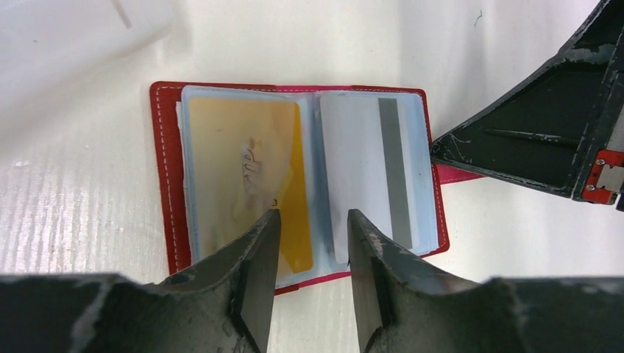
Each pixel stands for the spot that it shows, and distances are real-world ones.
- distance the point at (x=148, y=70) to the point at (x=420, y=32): 0.167 m
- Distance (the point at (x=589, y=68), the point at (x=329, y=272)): 0.151 m
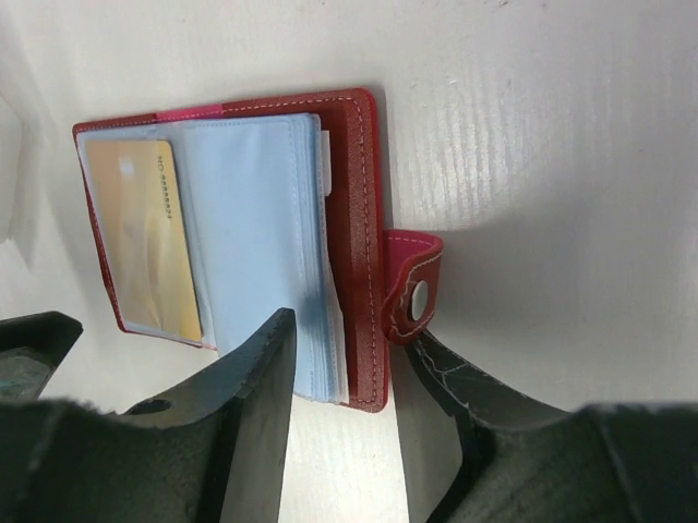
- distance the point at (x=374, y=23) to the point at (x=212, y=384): 0.102 m
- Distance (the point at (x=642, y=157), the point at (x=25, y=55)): 0.269 m
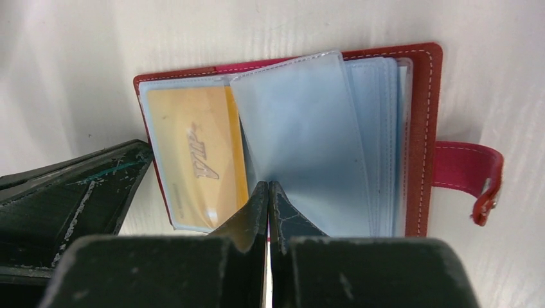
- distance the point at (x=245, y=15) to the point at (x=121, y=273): 0.128 m
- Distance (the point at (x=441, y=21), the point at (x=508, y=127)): 0.050 m
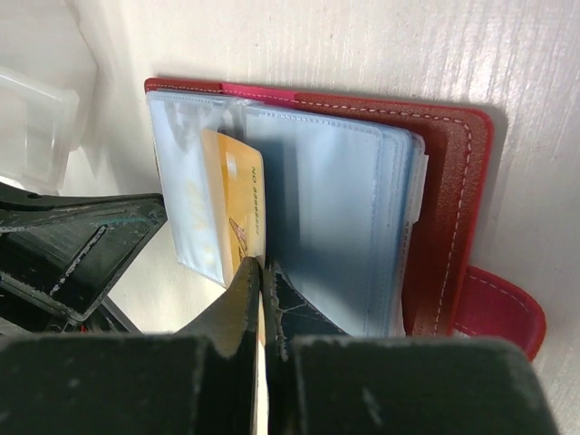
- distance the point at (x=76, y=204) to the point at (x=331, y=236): 0.153 m
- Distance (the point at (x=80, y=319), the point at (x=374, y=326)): 0.171 m
